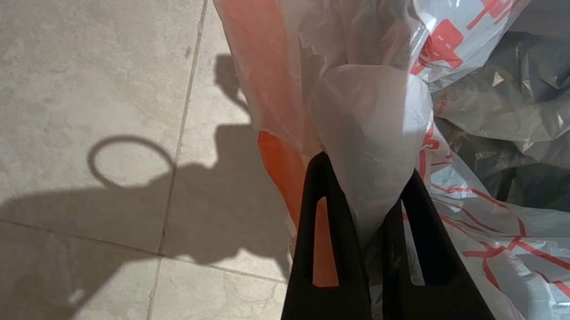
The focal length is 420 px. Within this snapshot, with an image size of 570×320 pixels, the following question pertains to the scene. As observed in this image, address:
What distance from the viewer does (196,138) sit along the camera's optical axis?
0.396 metres

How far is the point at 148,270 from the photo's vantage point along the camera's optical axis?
1.366ft

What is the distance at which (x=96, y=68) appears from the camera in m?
0.395

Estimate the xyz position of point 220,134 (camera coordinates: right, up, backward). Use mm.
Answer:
(-59, 23, -394)

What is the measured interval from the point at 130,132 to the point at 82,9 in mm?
113

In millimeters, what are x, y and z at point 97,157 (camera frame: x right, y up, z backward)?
(-174, 2, -405)

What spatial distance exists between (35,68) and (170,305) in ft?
0.832

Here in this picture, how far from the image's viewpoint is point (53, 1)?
0.390 meters

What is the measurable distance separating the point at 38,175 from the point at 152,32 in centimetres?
17.4

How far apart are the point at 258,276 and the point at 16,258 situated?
0.236m

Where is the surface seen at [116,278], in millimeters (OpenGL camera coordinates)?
(-165, -118, -420)

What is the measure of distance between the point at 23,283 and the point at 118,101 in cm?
20.7

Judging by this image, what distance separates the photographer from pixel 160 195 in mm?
406

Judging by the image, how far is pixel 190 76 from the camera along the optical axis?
0.389 metres

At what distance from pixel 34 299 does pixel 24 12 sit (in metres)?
0.271

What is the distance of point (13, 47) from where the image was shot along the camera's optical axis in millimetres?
398

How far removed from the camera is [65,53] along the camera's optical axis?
39.5 cm

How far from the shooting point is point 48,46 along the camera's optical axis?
0.395m
